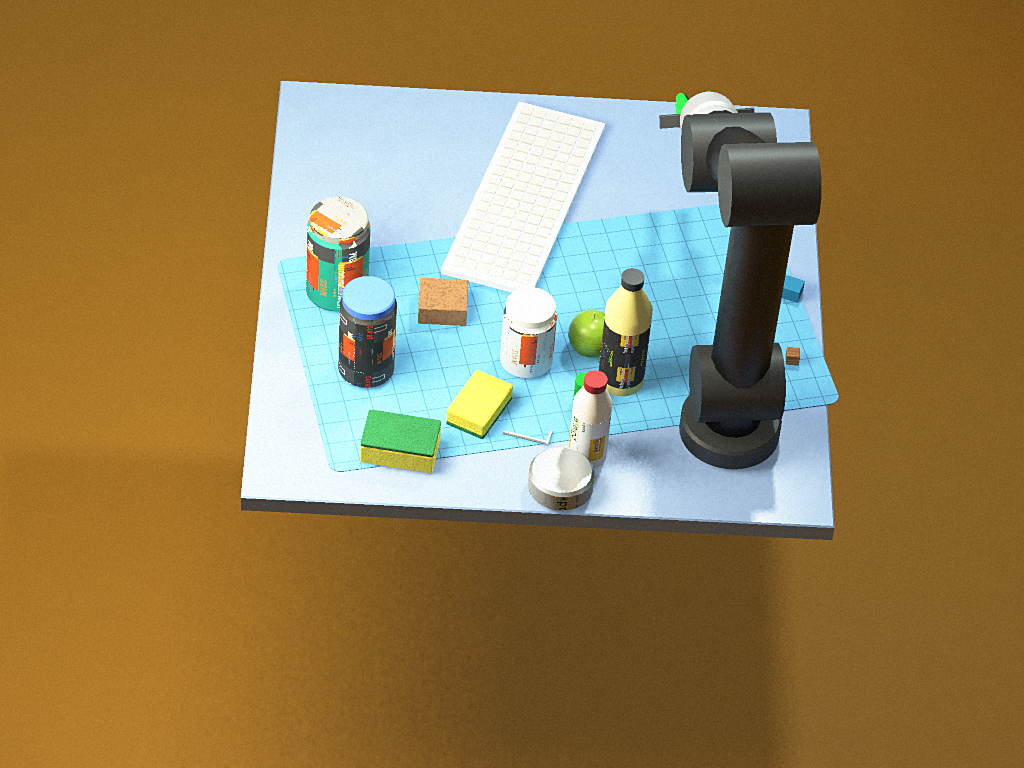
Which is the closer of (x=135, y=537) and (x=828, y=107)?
(x=135, y=537)

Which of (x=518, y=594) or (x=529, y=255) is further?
(x=518, y=594)

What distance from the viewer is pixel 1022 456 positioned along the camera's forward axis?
546.6 cm

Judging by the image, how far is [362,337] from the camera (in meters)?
4.397

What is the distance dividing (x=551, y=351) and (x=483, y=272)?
18.9 centimetres

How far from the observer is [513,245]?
15.246ft

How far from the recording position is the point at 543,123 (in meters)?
4.816

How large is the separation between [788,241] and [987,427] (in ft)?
4.714

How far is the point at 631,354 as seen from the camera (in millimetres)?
4433

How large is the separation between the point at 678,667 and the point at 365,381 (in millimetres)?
919

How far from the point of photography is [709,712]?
5.081m

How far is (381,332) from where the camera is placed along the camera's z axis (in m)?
4.396

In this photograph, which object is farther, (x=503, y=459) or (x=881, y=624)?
(x=881, y=624)

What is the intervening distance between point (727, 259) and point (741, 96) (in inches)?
72.77

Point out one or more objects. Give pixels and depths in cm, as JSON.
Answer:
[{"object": "keyboard", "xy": [523, 199], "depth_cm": 470.9}, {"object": "sponge", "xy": [479, 404], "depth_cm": 442.9}]

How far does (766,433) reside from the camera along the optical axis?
4414mm

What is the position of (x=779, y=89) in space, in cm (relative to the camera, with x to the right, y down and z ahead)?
(47.7, -52.5, 602.8)

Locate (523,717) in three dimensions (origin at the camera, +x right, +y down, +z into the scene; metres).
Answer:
(0.017, 0.499, 5.055)
